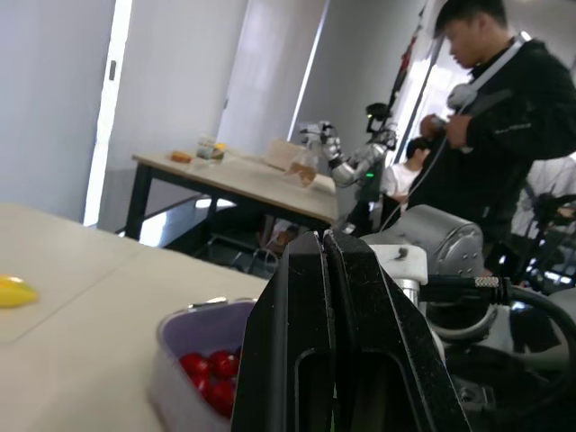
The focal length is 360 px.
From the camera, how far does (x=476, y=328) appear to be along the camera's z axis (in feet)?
0.808

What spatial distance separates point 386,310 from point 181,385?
0.254 metres

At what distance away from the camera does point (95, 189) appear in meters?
1.204

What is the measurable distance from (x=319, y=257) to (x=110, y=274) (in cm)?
51.2

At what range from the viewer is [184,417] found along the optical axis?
272 mm

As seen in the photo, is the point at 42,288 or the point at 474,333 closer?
the point at 474,333

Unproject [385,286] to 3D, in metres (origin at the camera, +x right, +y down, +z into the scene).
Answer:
(0.019, 0.013, 0.068)

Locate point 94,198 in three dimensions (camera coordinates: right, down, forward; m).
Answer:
(-0.668, -0.067, 1.208)

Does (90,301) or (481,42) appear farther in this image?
(481,42)

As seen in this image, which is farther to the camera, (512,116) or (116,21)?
(116,21)

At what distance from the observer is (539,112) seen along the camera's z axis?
88.2 cm

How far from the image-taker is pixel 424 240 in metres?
0.243

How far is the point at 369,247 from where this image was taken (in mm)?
78

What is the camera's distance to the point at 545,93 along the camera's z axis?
89.2 centimetres

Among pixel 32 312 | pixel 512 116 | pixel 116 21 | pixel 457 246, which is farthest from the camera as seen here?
pixel 116 21

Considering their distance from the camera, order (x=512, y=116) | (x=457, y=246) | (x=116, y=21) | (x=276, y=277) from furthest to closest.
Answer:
1. (x=116, y=21)
2. (x=512, y=116)
3. (x=457, y=246)
4. (x=276, y=277)

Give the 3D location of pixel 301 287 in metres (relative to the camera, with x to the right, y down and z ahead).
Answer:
(0.002, 0.013, 0.067)

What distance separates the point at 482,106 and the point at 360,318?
1.066 m

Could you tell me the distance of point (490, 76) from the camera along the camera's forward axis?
974 millimetres

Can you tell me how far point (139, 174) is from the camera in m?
1.233

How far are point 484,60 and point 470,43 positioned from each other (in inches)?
2.55

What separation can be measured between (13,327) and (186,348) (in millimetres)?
183
